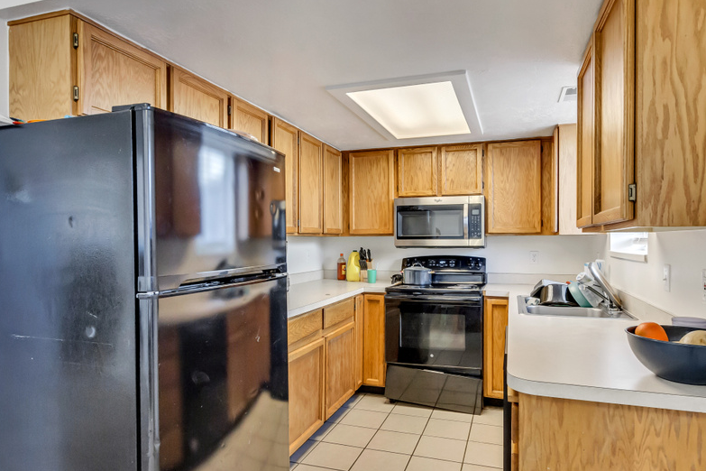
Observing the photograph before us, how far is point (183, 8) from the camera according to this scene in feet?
5.10

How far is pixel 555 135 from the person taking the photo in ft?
10.5

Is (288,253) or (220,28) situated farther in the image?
(288,253)

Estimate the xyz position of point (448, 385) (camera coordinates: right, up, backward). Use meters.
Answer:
(0.69, -1.09, -3.23)

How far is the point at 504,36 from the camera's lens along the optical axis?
1.72 metres

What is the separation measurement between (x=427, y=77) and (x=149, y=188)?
4.63 feet

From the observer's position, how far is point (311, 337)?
2.71 metres

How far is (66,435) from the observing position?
1366 mm

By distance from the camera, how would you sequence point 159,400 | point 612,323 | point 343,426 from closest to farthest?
1. point 159,400
2. point 612,323
3. point 343,426

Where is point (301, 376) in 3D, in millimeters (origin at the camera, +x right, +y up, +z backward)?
(-291, -805, -2571)

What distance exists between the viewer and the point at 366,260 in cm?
416

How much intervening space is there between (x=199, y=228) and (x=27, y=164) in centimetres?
56

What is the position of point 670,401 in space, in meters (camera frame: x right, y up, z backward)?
(0.80, -0.41, -1.10)

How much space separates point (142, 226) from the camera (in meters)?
1.27

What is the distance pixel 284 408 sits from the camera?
1.98m

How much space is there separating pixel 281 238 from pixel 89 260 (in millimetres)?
788

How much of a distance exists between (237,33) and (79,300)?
1091mm

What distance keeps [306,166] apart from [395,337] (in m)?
1.44

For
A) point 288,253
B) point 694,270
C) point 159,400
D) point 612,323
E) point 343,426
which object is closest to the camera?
point 159,400

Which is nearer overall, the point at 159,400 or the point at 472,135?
the point at 159,400

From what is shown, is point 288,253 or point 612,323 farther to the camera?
point 288,253

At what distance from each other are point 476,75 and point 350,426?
227cm

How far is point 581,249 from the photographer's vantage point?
362cm
